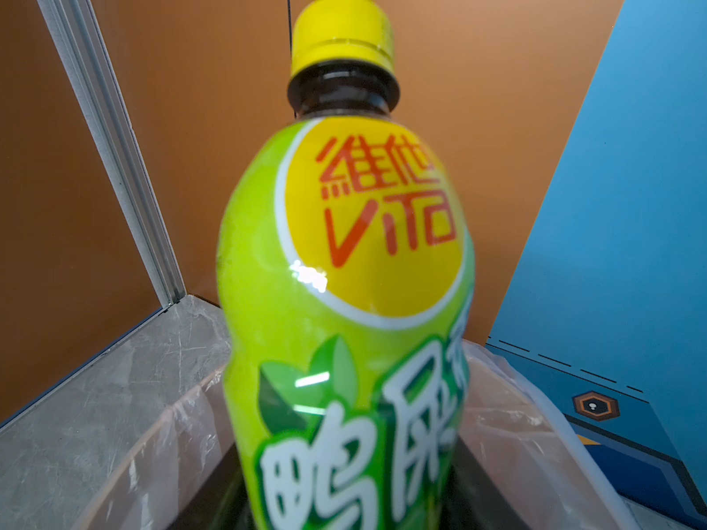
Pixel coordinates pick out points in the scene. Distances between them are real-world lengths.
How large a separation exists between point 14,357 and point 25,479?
186 millimetres

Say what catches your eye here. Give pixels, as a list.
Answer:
- green-labelled bottle (344, 298)

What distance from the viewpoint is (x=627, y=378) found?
33.5 cm

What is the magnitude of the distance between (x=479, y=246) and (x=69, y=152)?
59.9 cm

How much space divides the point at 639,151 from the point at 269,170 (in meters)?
0.307

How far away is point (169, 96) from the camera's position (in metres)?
0.411

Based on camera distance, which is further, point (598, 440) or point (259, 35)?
point (598, 440)

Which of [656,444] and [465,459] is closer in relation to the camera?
[465,459]

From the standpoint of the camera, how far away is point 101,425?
42.5cm

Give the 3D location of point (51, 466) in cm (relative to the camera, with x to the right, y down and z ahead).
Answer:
(-39.0, 24.4, 38.4)

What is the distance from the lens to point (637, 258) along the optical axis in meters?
0.274

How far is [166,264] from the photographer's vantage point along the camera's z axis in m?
0.615

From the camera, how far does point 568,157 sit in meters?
0.258

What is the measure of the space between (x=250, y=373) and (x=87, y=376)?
612 mm

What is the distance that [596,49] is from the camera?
21.8 cm

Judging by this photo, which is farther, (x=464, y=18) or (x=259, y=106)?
(x=259, y=106)

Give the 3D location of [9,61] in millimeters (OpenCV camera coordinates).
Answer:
(-437, -243, 363)

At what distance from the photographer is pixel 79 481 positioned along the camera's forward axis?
1.226 ft
